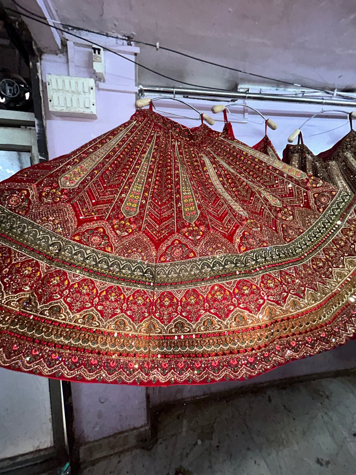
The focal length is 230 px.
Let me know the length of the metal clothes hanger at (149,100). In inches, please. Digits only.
13.7
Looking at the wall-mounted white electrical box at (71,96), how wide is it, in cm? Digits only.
28.1
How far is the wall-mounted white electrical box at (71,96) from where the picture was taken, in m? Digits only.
1.232
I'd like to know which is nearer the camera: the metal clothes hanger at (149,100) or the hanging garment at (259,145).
metal clothes hanger
